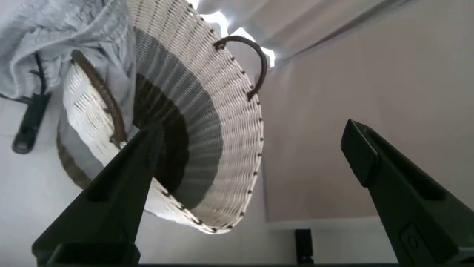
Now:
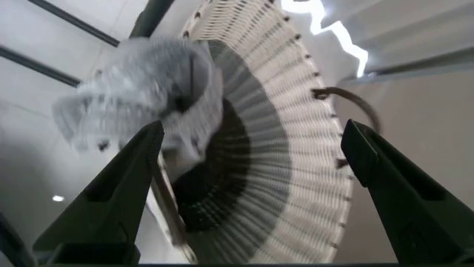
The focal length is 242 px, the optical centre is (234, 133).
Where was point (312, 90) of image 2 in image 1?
[214, 44]
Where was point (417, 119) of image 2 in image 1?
[317, 85]
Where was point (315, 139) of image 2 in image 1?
[229, 86]
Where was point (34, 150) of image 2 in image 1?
out of view
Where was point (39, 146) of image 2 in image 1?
out of view
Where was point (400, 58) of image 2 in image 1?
[296, 49]
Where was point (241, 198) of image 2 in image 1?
[187, 167]
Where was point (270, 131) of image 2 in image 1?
[197, 98]
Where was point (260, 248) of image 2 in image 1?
[209, 189]
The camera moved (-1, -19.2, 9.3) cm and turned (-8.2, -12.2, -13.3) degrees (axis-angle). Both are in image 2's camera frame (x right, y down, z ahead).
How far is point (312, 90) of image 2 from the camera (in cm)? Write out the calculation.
Same point in image 1: (214, 44)
Lens distortion: small
Without the rotation = (214, 44) rotated by (8.2, 12.2, 13.3) degrees = (293, 4)
Disparity in y = 4 - 90 = -86 px
Pixels from centre = 4 - 133 = -129 px
Depth = (focal length * move down - pixels from centre * move ahead) / disparity = (242 * (-19.2) - (-129) * 9.3) / (-86) = (-4646.4 - (-1199.7)) / (-86) = -3446.7 / (-86) = 40.1 cm
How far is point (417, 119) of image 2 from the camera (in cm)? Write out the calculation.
Same point in image 1: (317, 85)
Lens distortion: small
Without the rotation = (317, 85) rotated by (8.2, 12.2, 13.3) degrees = (399, 71)
Disparity in y = 71 - 119 = -48 px
Pixels from centre = 71 - 133 = -62 px
Depth = (focal length * move down - pixels from centre * move ahead) / disparity = (242 * (-19.2) - (-62) * 9.3) / (-48) = (-4646.4 - (-576.6)) / (-48) = -4069.8 / (-48) = 84.8 cm
